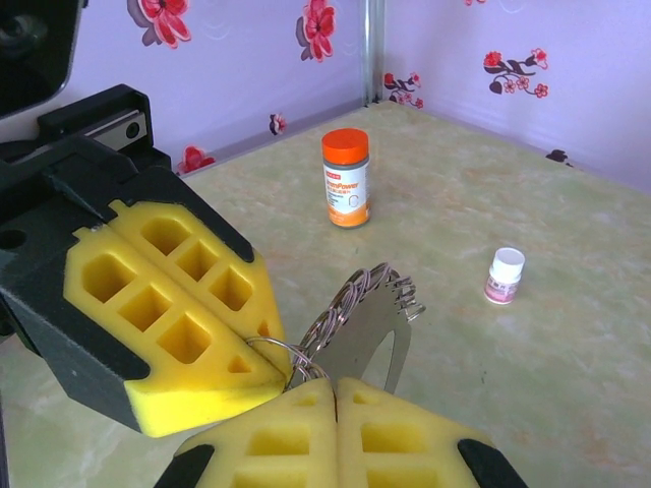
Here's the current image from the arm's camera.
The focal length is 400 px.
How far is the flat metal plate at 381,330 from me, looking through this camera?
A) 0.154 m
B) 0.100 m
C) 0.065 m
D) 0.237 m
A) 0.154 m

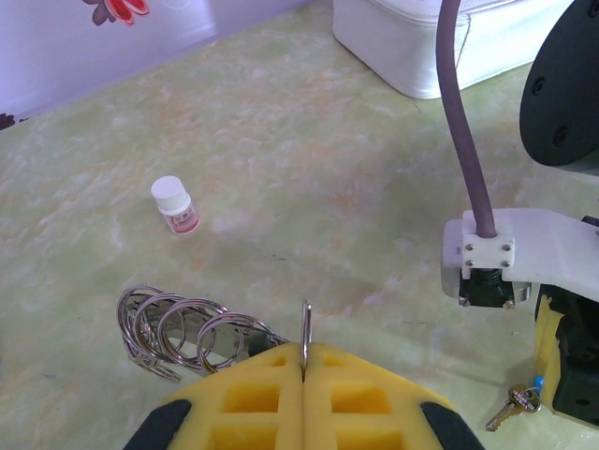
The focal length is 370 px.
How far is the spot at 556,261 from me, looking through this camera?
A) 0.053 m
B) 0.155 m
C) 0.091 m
B) 0.155 m

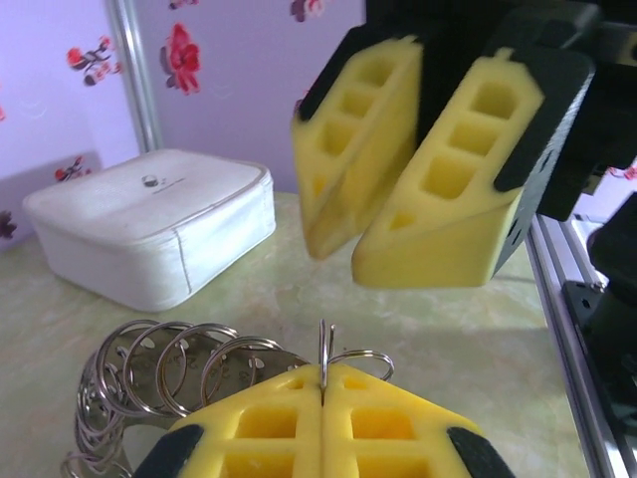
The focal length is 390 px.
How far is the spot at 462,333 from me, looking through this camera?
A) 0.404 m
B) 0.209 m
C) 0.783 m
A) 0.404 m

